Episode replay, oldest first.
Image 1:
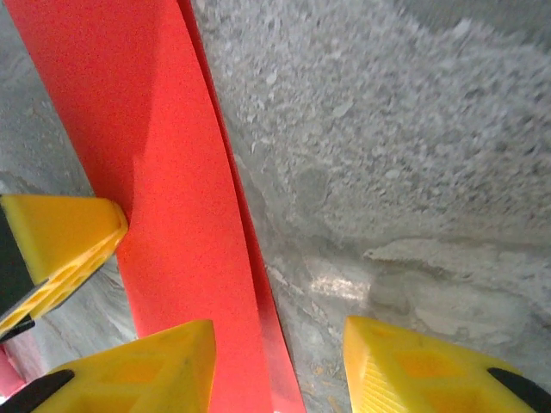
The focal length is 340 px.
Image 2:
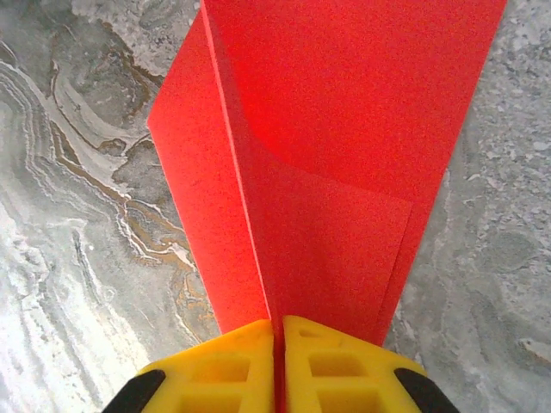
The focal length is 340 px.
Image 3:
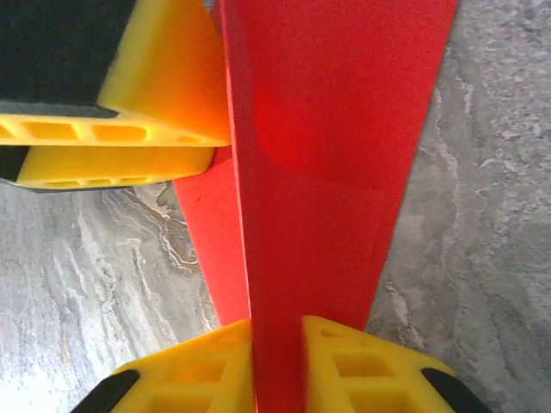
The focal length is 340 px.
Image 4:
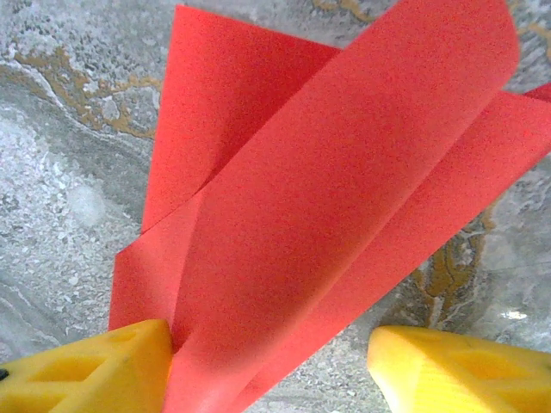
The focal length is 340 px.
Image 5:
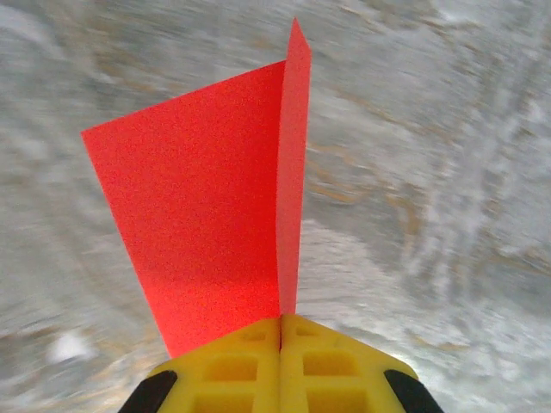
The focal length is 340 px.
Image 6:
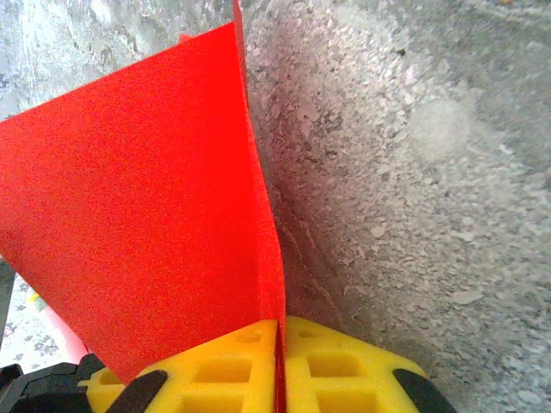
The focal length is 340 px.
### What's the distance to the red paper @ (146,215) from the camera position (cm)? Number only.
10.0

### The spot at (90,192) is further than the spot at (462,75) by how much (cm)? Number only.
3.8

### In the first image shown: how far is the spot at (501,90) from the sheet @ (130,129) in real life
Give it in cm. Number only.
12.7

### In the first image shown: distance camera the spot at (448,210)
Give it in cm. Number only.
7.8

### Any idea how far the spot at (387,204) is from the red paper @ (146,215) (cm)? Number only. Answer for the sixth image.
6.8

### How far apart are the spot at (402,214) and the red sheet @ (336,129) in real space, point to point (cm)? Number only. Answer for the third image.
3.1

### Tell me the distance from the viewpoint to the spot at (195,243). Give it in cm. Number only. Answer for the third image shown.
12.3

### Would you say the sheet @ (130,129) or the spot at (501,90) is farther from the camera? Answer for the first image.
sheet @ (130,129)

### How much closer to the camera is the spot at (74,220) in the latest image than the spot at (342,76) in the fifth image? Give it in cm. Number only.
7.8

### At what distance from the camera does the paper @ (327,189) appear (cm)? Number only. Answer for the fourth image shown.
7.6

